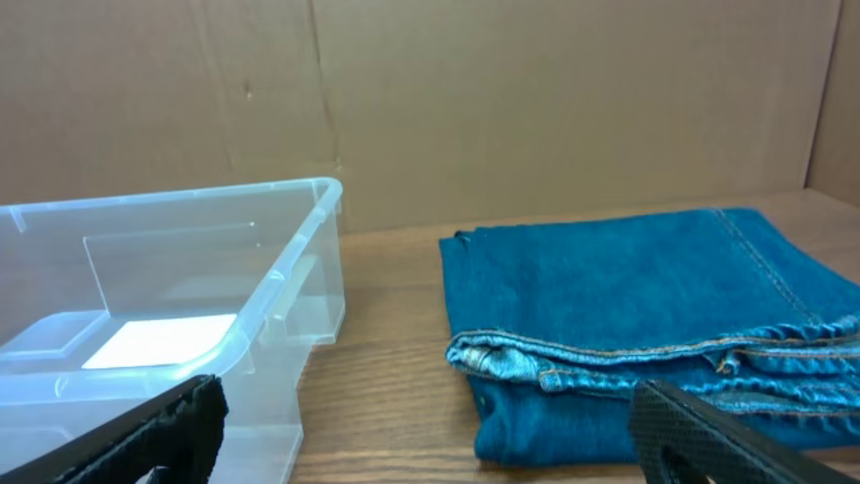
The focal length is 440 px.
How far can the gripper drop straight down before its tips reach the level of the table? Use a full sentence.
To bring its tips level with the table, the hand must descend 18.7 cm.
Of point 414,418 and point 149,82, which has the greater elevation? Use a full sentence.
Of point 414,418 and point 149,82, point 149,82 is higher.
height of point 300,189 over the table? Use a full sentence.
Relative to the table, the height of point 300,189 is 13.1 cm.
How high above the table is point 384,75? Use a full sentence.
Measured up from the table, point 384,75 is at 21.2 cm.
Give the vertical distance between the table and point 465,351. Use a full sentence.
Relative to the table, the height of point 465,351 is 6.4 cm.
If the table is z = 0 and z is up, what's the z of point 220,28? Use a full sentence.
Measured up from the table, point 220,28 is at 28.8 cm.
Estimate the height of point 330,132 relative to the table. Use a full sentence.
Relative to the table, the height of point 330,132 is 14.8 cm.
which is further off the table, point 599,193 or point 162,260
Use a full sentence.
The one that's higher is point 162,260.
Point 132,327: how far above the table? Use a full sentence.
Relative to the table, the height of point 132,327 is 0.0 cm.
